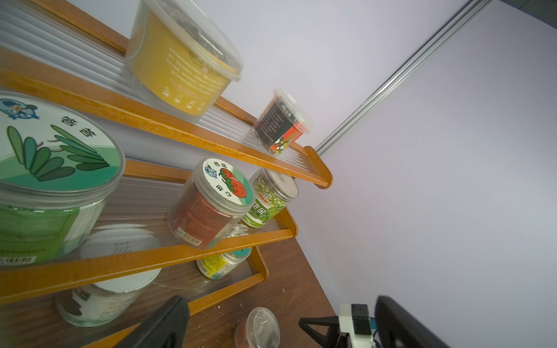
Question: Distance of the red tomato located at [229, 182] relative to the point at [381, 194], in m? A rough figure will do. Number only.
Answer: 0.61

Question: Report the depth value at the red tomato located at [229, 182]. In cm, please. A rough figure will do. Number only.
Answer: 25

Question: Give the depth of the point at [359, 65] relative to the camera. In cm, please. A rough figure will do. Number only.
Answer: 61

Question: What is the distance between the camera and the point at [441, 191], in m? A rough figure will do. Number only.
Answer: 0.59

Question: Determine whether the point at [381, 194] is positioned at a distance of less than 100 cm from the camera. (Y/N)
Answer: Y

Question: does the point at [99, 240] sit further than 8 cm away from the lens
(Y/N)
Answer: Y

